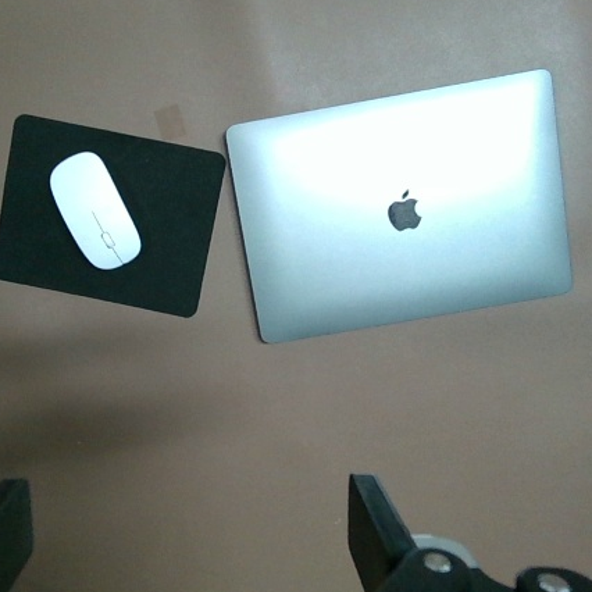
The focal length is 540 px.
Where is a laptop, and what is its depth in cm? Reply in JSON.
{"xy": [409, 206], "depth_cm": 50.7}
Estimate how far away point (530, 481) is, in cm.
54.5
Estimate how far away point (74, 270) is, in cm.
53.0
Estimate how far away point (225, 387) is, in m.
0.542
